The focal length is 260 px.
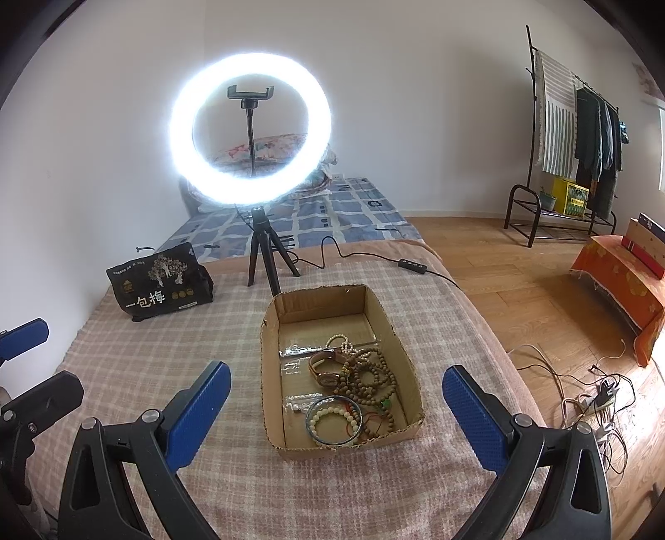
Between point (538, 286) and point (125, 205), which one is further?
point (538, 286)

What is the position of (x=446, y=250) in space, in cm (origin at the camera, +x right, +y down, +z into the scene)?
(65.3, -22.4, 138.2)

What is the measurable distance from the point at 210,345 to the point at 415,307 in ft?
1.269

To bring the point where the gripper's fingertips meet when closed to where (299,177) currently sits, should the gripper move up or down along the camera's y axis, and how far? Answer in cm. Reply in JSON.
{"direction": "up", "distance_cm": 22.5}

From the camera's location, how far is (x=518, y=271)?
115.3cm

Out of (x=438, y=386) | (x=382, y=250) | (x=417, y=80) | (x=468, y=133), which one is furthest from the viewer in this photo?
(x=468, y=133)

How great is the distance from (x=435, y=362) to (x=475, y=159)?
1864 millimetres

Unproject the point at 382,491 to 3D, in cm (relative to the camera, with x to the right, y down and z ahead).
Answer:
(5.4, 22.7, 21.6)

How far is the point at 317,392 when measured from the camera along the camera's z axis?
1.089 feet

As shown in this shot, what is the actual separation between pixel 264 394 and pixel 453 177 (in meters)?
1.949

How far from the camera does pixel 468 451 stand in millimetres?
233

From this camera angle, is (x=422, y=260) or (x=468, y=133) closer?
(x=422, y=260)

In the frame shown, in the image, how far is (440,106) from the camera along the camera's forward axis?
1328 mm

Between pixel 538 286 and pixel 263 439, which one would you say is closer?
pixel 263 439

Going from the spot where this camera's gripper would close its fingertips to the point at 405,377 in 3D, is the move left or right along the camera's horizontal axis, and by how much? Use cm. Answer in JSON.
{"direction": "right", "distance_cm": 8.9}

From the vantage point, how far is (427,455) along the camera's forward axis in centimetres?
24.2

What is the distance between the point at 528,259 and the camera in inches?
49.44

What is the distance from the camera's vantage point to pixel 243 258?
679mm

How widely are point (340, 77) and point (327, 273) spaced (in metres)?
1.464

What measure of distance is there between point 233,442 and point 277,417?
0.248 feet

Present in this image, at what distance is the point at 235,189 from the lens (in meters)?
0.388

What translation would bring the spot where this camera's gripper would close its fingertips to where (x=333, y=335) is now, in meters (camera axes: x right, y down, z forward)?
(-0.002, 0.041, 0.289)

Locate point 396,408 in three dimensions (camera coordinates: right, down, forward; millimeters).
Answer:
(80, 156, 299)

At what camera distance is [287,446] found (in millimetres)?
264

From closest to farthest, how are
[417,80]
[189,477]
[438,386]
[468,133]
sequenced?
[189,477]
[438,386]
[417,80]
[468,133]

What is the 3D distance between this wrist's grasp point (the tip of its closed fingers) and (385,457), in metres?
0.210

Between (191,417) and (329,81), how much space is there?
179.9 cm
